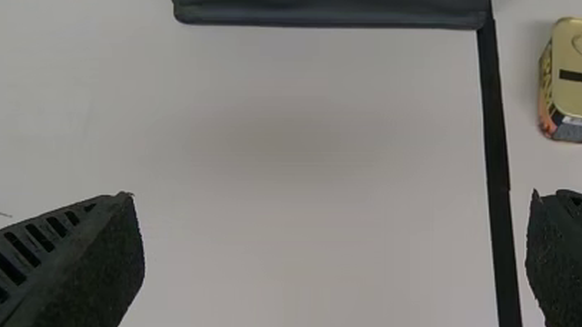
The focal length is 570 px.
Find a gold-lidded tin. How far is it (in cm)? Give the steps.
Location: (579, 63)
Edge pixels: (579, 19), (579, 142)
Apparent span = 142 − 19 = 123 px
Physical span ≈ 10.7 cm
Depth = focal length × physical span / apparent span = 570 × 10.7 / 123 = 49.6 cm
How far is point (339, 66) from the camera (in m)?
0.52
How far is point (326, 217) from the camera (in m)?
0.46
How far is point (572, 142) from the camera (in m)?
0.49
